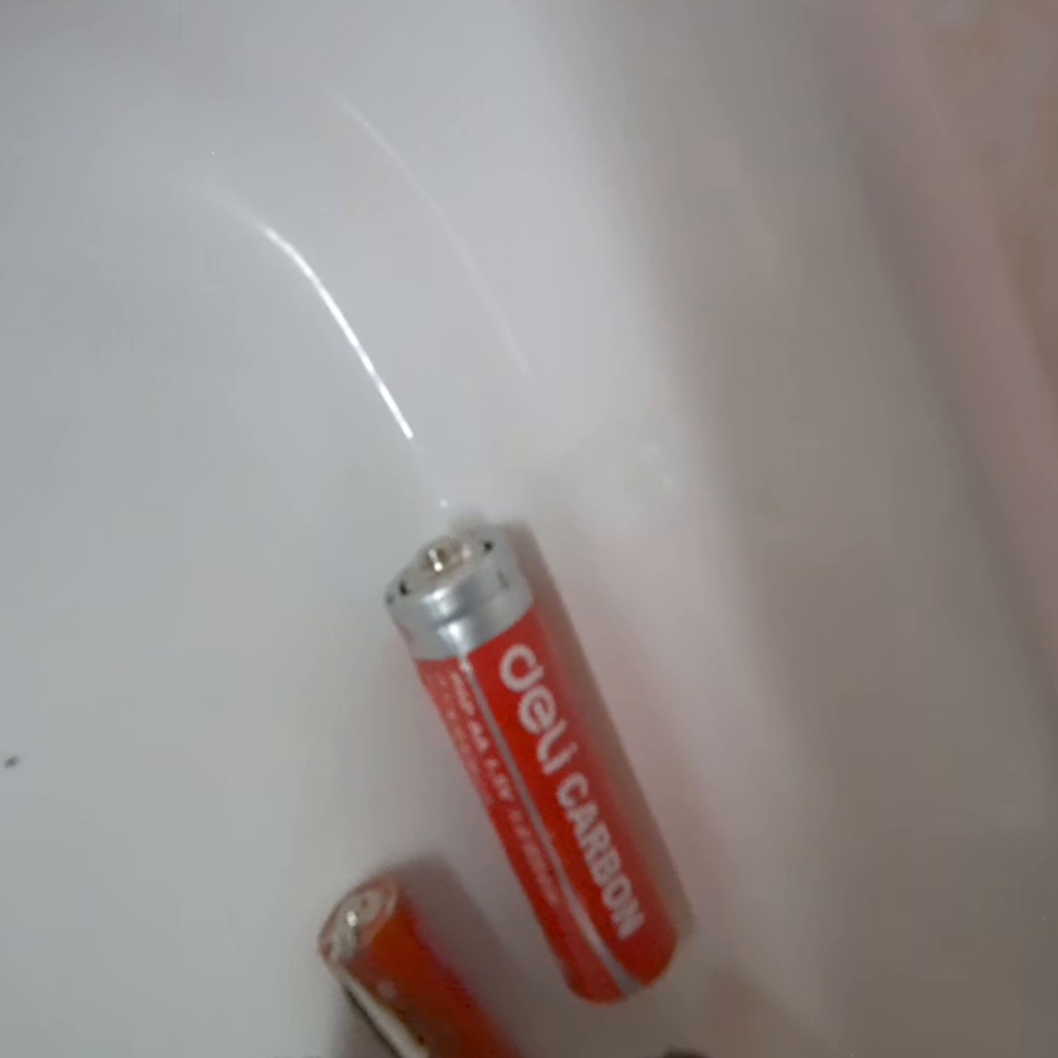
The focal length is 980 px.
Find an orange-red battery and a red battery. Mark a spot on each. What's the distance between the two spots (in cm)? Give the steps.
Orange-red battery: at (426, 1007), depth ≈ 10.5 cm
Red battery: at (539, 780), depth ≈ 9.9 cm
Offset in the image plane ≈ 2.7 cm
Depth offset = 10.5 - 9.9 = 0.6 cm
Total distance = sqrt(offset in the image plane^2 + depth offset^2) = sqrt(2.7^2 + 0.6^2) = 2.8 cm
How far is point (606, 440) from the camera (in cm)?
10.9
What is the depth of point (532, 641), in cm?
9.9
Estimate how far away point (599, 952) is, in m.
0.103
